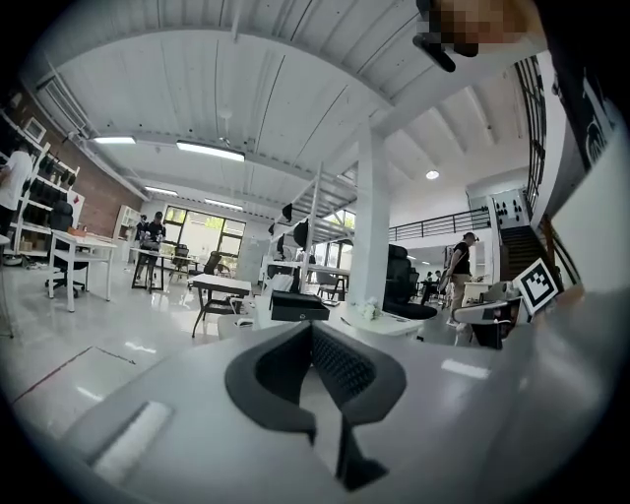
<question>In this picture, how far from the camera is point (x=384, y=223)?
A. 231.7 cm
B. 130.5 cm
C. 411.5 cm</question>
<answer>B. 130.5 cm</answer>
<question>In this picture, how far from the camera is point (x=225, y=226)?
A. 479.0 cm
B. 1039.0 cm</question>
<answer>A. 479.0 cm</answer>
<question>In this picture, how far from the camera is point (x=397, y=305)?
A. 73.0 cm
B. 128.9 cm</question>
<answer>B. 128.9 cm</answer>
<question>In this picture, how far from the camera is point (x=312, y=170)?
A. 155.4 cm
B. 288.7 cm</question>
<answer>B. 288.7 cm</answer>
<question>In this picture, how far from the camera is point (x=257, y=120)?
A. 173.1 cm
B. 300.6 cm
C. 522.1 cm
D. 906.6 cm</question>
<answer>A. 173.1 cm</answer>
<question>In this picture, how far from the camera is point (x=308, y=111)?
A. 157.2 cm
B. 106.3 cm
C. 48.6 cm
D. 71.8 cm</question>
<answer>A. 157.2 cm</answer>
